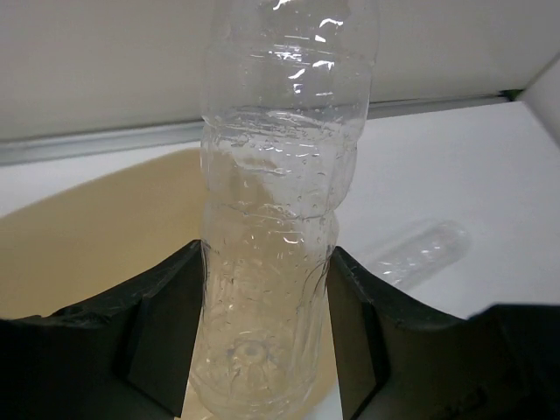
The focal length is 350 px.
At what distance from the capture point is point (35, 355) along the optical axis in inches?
1.98

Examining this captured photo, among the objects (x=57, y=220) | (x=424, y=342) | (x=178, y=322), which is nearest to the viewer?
(x=424, y=342)

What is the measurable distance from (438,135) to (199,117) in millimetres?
471

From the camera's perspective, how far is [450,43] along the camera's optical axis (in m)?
0.62

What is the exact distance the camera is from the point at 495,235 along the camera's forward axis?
597 millimetres

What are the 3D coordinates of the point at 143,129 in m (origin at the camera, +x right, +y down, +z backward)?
(-0.232, -0.142, -0.584)

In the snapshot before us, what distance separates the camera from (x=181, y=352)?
0.370ft

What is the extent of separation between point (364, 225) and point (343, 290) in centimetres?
47.1

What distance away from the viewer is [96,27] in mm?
439

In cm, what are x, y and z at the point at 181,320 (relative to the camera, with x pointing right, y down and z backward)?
(-3.3, 3.5, -11.3)

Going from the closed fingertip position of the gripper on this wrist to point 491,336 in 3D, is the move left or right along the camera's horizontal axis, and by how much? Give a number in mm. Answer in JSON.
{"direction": "right", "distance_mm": 29}

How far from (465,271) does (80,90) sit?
2.189 ft

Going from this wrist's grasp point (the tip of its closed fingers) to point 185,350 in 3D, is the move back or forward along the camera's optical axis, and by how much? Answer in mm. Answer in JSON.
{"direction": "back", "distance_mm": 31}

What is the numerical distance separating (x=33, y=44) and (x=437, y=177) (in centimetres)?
66.0

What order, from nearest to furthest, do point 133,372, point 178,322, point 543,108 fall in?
point 133,372
point 178,322
point 543,108

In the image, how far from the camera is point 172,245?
1.060 ft

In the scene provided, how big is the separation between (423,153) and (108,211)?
0.58 meters

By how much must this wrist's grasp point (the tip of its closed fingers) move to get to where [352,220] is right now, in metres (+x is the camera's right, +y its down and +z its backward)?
(0.124, -0.005, -0.414)

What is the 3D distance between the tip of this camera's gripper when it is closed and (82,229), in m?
0.18

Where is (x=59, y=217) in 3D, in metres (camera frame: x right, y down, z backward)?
(-0.156, 0.003, -0.241)

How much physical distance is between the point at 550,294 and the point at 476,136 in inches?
12.94

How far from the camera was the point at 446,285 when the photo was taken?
1.761ft

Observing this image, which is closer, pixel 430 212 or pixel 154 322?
pixel 154 322

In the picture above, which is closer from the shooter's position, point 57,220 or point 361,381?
point 361,381

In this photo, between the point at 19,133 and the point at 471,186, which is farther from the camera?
the point at 471,186

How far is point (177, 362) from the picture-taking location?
10.9cm

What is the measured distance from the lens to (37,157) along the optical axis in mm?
526
